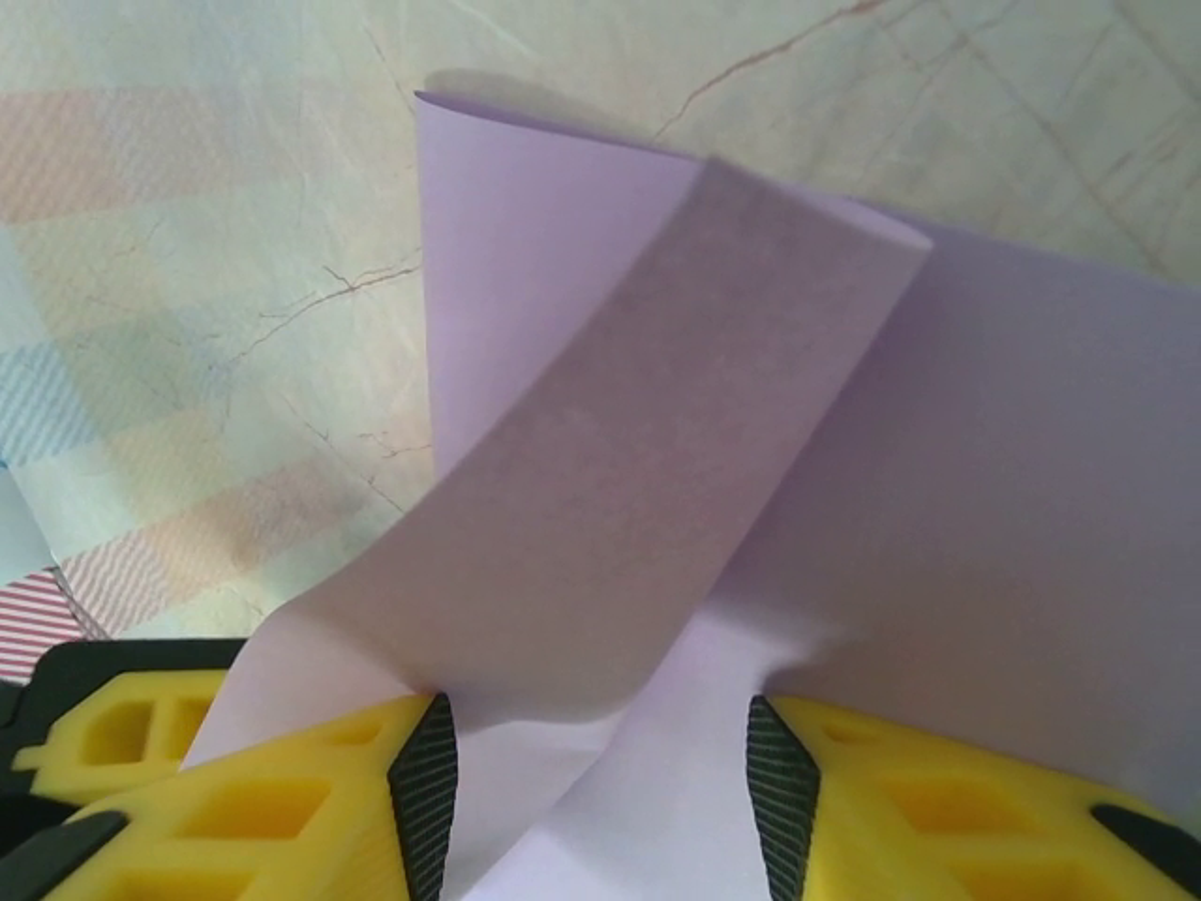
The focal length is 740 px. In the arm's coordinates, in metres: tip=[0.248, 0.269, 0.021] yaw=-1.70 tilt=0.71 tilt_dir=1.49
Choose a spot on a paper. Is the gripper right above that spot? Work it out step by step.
Paper: at (969, 564)
Spot straight below the gripper: (628, 707)
Error right in the image ≈ 0.033 m
Error up in the image ≈ 0.034 m
Image right, in the arm's axes = (cos(yaw), sin(yaw)) = (cos(-1.70), sin(-1.70)) = (-0.129, -0.992)
Image up, in the arm's axes = (-sin(yaw), cos(yaw)) = (0.992, -0.129)
Move = error right × image right + error up × image up = 0.033 × (-0.129, -0.992) + 0.034 × (0.992, -0.129) = (0.029, -0.037) m
Target = tip + move = (0.248, 0.269) + (0.029, -0.037) = (0.277, 0.232) m
Length of the move = √(0.029² + (-0.037)²) = 0.047 m
Lined up (within 0.02 m)? 0.047 ≥ 0.02, so no
